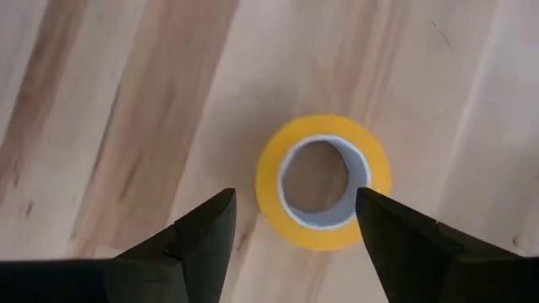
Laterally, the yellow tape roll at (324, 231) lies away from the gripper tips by 0.5 inches right.
